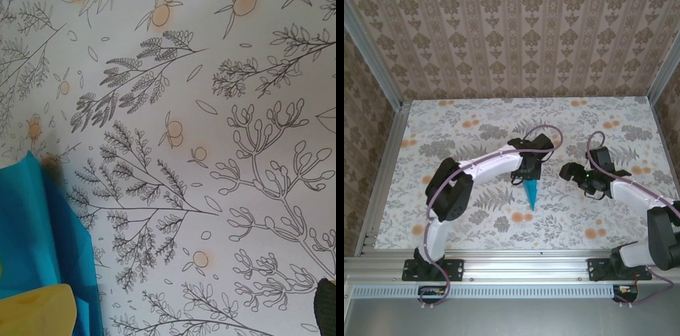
claw tip to the paper @ <24, 221> distance:
0.152 meters
